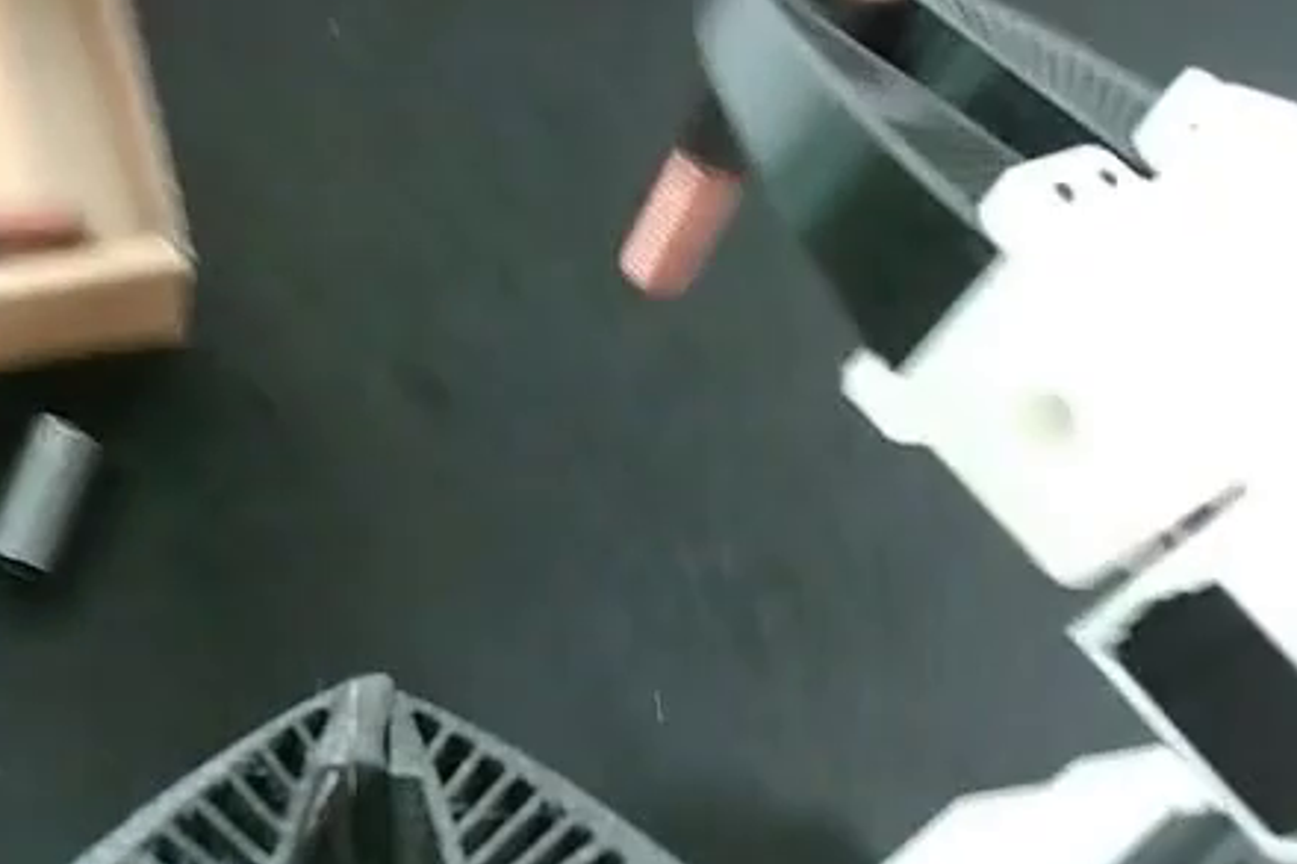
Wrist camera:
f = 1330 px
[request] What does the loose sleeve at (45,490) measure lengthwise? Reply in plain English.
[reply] 3.9 centimetres.
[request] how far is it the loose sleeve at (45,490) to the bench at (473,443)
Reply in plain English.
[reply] I'd say 10.6 centimetres.
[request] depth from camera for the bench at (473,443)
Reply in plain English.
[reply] Estimated at 34.8 centimetres.
